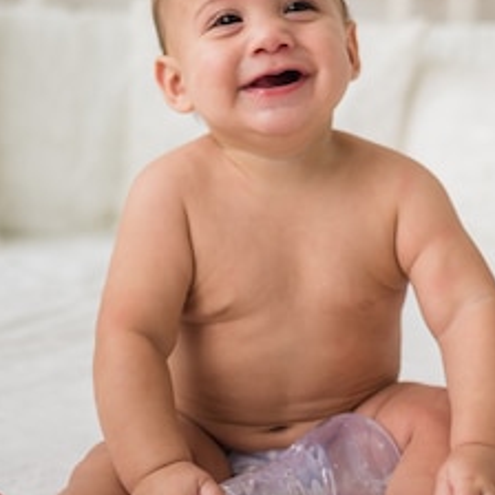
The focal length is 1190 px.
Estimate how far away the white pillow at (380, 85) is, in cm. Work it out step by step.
Edges: (394, 22), (366, 139)
Actual size: about 19.6 cm
Size in pixels = sqrt((394 - 366)^2 + (139 - 22)^2) = 120 px
Distance = focal length * actual size / size in pixels = 1190 * 19.6 / 120 = 194.4 cm
